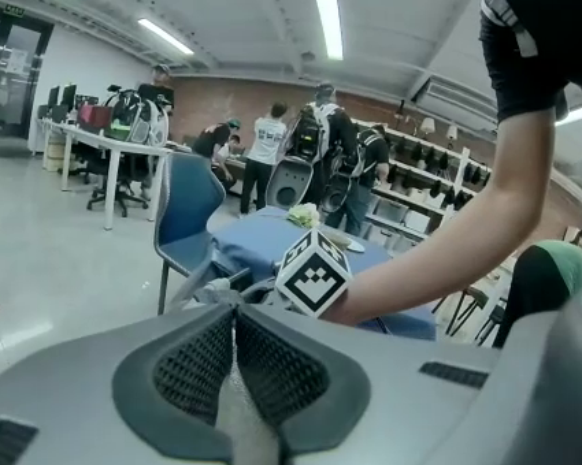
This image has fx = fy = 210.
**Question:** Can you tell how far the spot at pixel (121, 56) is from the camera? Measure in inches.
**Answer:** Around 98.2 in.

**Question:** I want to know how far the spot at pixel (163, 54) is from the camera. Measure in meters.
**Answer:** Estimated at 2.859 m.

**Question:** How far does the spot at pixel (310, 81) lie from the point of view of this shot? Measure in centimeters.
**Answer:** 345.3 cm from the camera.

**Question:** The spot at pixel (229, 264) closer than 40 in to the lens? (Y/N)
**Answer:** Y

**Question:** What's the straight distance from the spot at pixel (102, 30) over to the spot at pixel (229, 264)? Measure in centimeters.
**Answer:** Around 518.5 cm.

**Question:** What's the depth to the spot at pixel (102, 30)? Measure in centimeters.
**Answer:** 169.6 cm from the camera.

